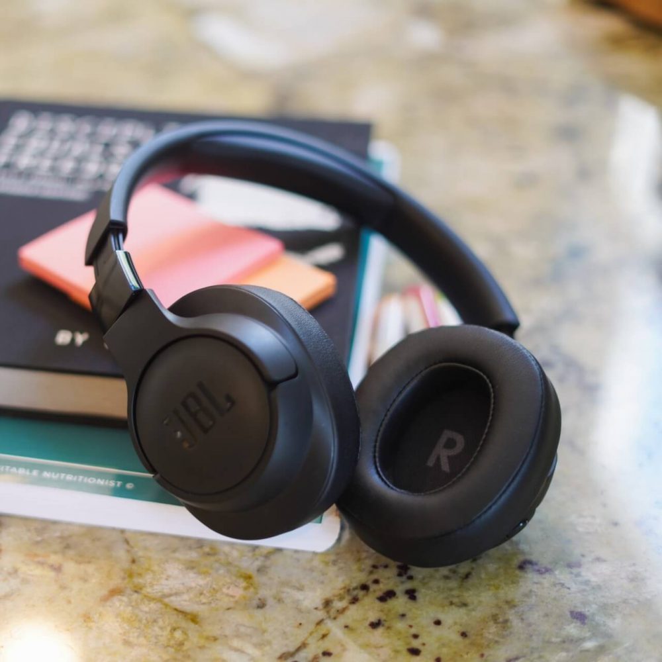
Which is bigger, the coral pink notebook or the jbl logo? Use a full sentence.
When the jbl logo is compared to the coral pink notebook, the one with the greater longest dimension is the coral pink notebook.
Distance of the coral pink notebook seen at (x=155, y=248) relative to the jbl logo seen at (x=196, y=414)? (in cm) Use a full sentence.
Going straight from the jbl logo seen at (x=196, y=414) to the coral pink notebook seen at (x=155, y=248) covers 15.4 centimetres.
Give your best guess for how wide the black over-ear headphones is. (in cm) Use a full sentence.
Side to side, the width of the black over-ear headphones is about 17.0 centimetres.
